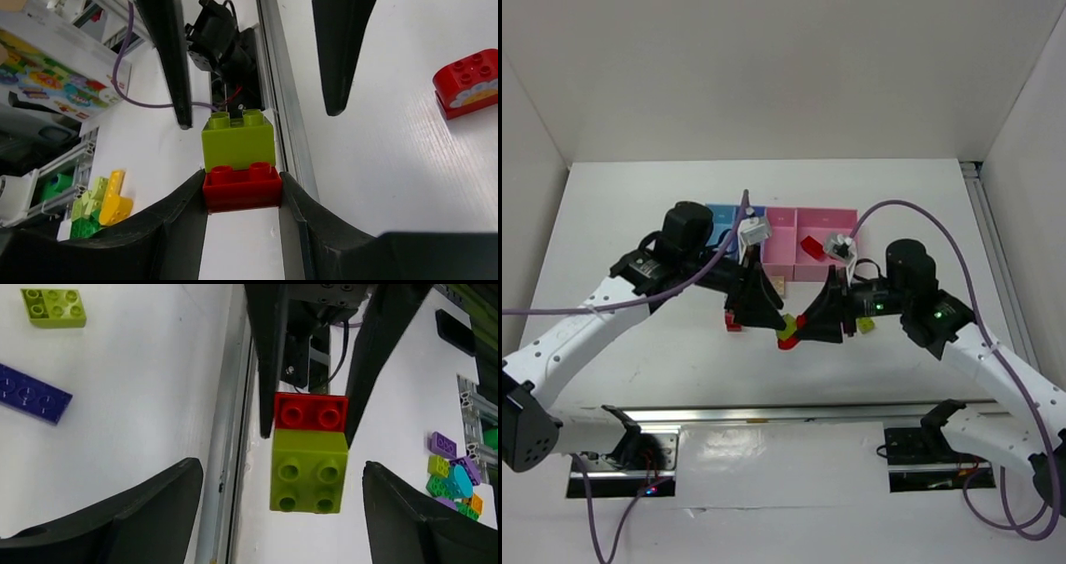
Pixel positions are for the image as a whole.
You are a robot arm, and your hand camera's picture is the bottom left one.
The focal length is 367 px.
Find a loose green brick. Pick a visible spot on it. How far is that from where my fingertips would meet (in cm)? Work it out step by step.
Where the fingertips would meet: at (277, 469), depth ≈ 14.9 cm
Loose green brick: at (53, 305), depth ≈ 33.7 cm
Ahead = object depth - fingertip depth = 33.7 - 14.9 = 18.8 cm
Right of the fingertips ≈ -21.6 cm
Down from the fingertips ≈ -13.1 cm
Straight-line distance = sqrt(ahead^2 + right^2 + down^2) = sqrt(18.8^2 + (-21.6)^2 + (-13.1)^2) = 31.5 cm
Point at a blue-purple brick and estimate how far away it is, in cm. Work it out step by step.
Location: (31, 391)
Opposite edges: (19, 411), (34, 378)
Apparent span = sqrt((34 - 19)^2 + (411 - 378)^2) = 36 px
Actual span ≈ 3.1 cm
Distance = focal length * actual span / apparent span = 367 * 3.1 / 36 = 31.6 cm
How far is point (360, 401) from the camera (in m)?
0.164
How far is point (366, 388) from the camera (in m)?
0.161
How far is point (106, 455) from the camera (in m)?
0.350
